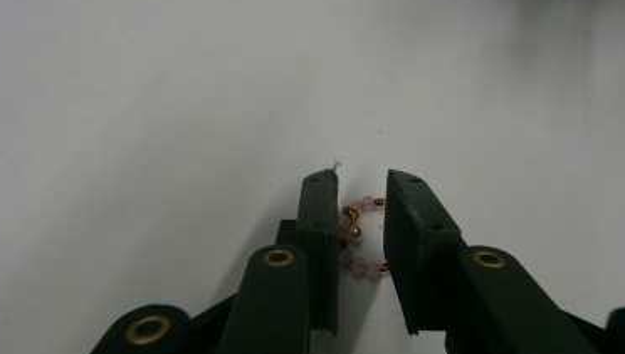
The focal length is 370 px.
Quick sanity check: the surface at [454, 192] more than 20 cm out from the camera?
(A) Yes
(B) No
B
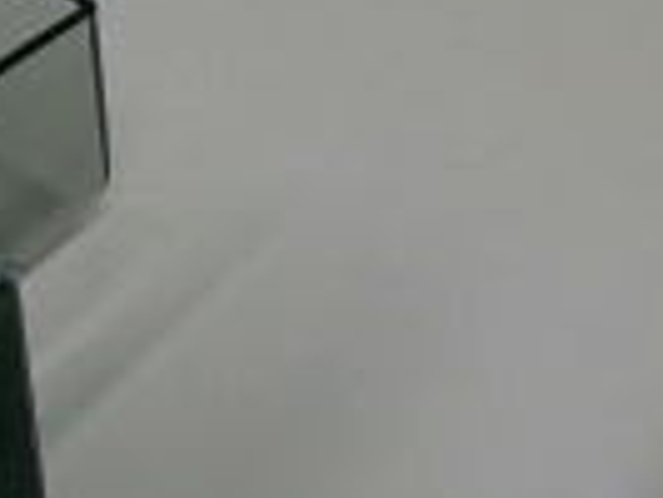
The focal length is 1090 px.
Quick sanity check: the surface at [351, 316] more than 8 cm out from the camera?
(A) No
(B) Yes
B
